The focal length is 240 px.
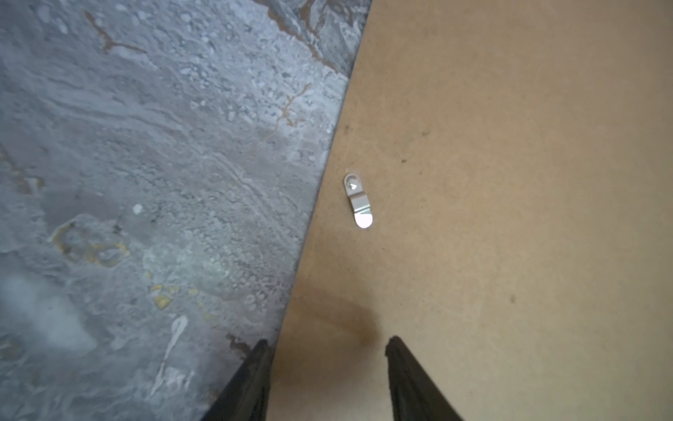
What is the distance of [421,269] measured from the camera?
0.110m

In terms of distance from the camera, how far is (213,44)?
0.313 ft

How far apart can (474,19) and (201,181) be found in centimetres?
15.0

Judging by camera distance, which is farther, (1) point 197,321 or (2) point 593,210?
(2) point 593,210

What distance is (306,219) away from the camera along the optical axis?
10.4cm

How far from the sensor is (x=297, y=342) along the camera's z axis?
0.326 ft

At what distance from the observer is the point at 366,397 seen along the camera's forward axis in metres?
0.105

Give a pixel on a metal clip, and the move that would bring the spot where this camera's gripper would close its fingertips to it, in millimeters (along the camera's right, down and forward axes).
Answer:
[358, 200], offset (13, -57, 8)

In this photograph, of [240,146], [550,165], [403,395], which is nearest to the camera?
[403,395]

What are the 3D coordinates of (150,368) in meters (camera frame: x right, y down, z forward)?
(-0.067, 0.053, 0.088)

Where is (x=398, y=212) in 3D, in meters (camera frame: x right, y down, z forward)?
(0.032, -0.002, 0.109)

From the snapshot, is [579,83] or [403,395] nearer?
[403,395]

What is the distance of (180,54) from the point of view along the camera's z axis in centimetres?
9.2

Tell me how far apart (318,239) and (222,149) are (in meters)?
0.052

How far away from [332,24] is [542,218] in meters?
0.140

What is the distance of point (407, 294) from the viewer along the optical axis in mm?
109

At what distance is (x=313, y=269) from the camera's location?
0.101 metres

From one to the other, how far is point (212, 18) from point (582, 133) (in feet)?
0.638
